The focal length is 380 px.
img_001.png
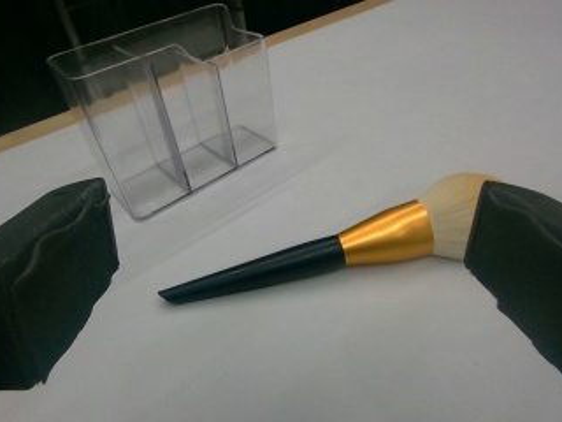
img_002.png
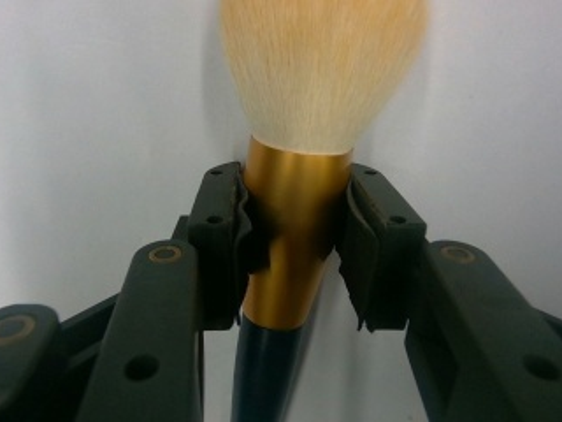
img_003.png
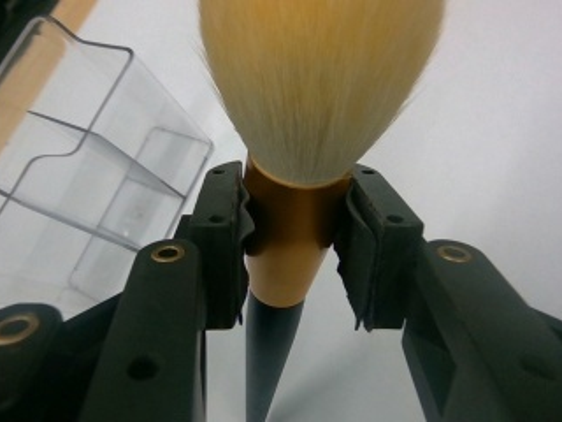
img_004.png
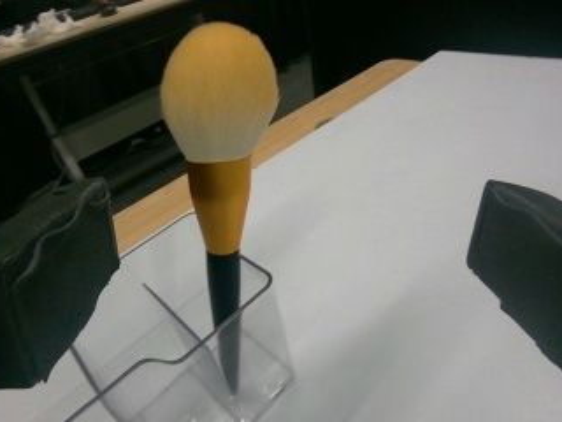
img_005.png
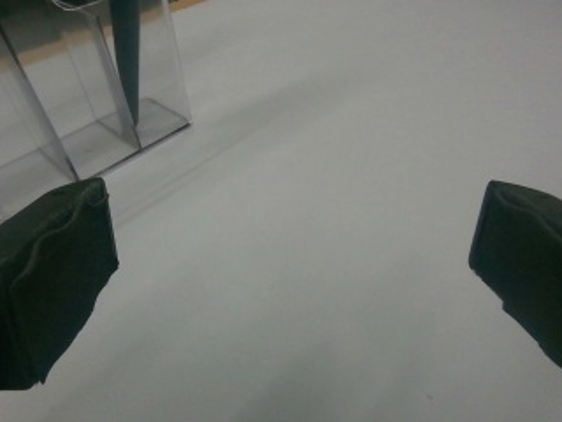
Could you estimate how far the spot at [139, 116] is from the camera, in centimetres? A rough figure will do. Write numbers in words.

Twenty-two centimetres

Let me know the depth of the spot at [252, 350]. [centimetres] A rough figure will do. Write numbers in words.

Fourteen centimetres

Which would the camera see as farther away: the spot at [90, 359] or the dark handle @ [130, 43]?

The dark handle @ [130, 43]

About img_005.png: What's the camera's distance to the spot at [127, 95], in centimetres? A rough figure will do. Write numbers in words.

Twenty centimetres

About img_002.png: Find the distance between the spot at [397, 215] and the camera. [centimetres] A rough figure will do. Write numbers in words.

Eight centimetres

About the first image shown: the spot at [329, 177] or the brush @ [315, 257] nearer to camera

The brush @ [315, 257]

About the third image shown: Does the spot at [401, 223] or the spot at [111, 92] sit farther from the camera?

The spot at [111, 92]

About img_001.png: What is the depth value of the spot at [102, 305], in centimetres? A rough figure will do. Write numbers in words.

Twenty centimetres

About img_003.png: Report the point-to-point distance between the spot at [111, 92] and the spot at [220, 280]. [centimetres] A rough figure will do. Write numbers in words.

Thirteen centimetres

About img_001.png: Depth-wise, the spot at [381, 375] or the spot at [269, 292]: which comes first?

The spot at [381, 375]

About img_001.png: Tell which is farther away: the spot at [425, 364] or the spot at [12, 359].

The spot at [425, 364]

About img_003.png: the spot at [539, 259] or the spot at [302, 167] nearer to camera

The spot at [302, 167]

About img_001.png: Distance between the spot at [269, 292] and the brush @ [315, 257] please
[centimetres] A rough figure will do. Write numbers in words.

Three centimetres

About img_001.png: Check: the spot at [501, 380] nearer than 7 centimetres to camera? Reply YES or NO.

NO

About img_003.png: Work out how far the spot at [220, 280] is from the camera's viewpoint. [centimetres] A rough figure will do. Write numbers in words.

Eight centimetres

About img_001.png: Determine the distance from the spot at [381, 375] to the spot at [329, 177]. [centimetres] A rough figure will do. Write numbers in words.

Fourteen centimetres

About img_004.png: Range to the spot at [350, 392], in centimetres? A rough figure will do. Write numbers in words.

Twenty-two centimetres

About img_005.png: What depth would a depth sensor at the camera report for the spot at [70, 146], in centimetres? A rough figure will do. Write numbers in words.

Twenty centimetres

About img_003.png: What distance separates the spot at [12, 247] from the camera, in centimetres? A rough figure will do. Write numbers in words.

Fifteen centimetres

